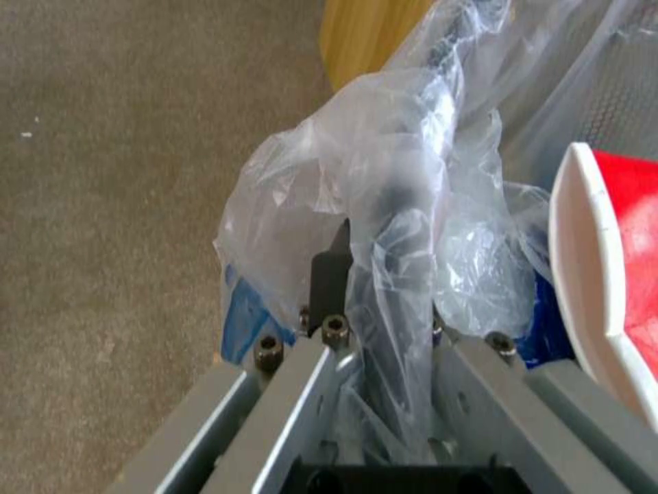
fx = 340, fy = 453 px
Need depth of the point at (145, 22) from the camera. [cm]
Depth: 67.8cm.
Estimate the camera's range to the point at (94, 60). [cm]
About 59.6cm.
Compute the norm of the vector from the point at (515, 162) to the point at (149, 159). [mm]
About 518mm.
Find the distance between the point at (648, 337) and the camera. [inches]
Approximately 5.3in.
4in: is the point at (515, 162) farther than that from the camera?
yes
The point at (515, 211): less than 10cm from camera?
no
